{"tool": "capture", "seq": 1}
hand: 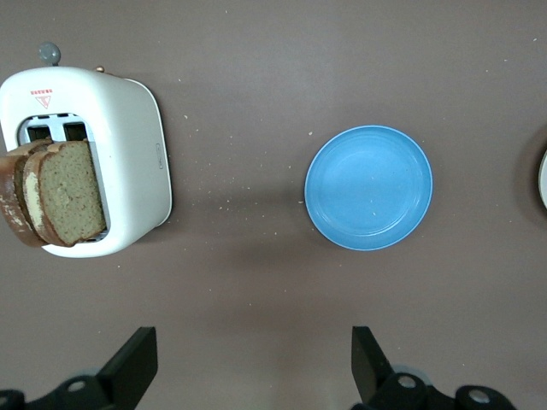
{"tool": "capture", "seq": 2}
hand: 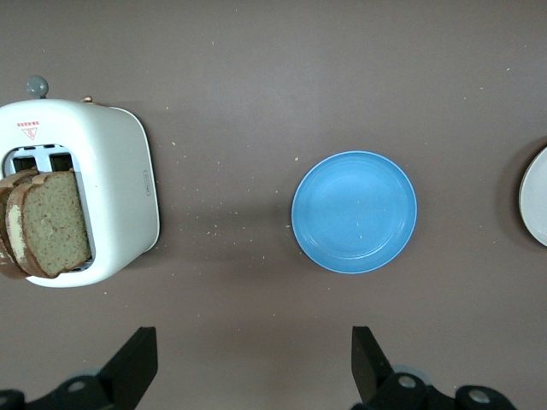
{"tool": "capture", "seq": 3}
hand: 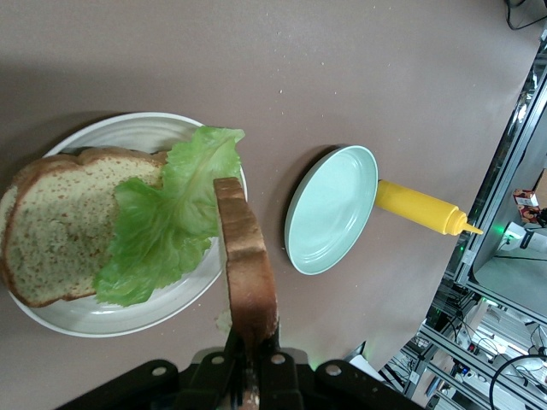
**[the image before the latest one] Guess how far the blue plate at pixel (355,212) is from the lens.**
541 millimeters

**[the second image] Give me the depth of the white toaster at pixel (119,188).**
410 millimeters

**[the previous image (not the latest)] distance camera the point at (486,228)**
553 millimeters

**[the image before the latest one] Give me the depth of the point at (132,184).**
445 millimeters

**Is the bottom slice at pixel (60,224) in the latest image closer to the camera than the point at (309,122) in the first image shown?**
yes

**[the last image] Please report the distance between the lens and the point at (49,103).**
218 millimeters

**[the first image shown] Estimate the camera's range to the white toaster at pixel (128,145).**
399 millimeters

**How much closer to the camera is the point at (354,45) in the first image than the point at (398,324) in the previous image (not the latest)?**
100 millimeters

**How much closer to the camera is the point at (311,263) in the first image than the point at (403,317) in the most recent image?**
604 millimeters

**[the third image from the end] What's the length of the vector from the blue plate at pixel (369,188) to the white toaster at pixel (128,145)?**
359 millimeters

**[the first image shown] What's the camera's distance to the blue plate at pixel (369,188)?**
534 millimeters

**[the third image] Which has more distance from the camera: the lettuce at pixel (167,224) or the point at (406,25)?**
the point at (406,25)

